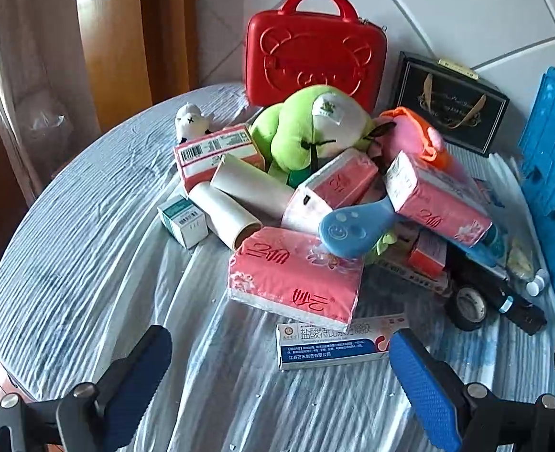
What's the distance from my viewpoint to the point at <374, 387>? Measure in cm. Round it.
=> About 24 cm.
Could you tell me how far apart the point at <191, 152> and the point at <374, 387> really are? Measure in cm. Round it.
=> About 37 cm.
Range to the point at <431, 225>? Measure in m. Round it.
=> About 0.29 m.
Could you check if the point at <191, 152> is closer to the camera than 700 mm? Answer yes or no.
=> Yes.
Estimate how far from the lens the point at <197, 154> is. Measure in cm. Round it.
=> About 39 cm.
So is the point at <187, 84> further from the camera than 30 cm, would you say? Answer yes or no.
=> Yes.
